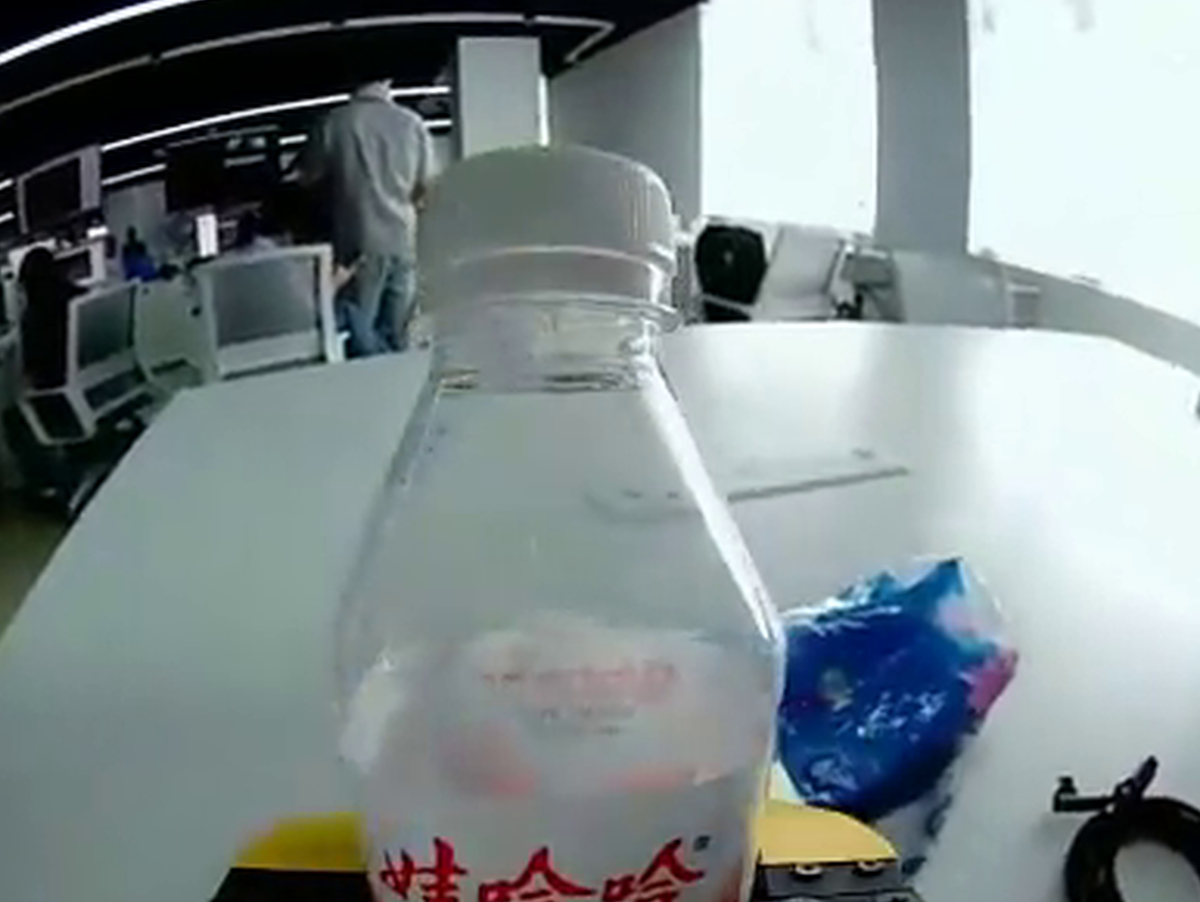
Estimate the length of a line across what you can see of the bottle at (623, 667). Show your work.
Actual span ≈ 5.2 cm
Endpoints: (339, 626), (779, 691)
Span in pixels = √((779 − 339)² + (691 − 626)²) = 445 px
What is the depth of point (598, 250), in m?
0.067
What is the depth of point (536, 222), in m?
0.065
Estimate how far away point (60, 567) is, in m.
0.417
